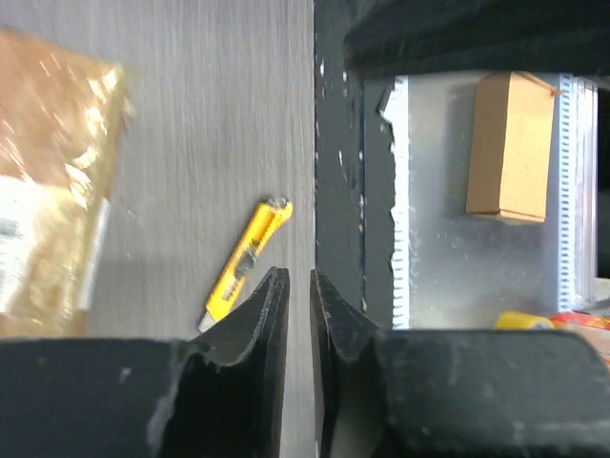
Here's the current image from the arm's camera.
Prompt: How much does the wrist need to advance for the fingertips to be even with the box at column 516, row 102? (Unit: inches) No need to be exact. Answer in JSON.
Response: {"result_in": 13}

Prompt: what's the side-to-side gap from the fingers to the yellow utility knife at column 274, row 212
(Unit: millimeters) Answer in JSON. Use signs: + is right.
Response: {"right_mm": -25}

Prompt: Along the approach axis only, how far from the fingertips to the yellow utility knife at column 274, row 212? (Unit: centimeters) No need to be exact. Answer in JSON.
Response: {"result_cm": 16}

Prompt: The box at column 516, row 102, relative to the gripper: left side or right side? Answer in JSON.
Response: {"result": "right"}

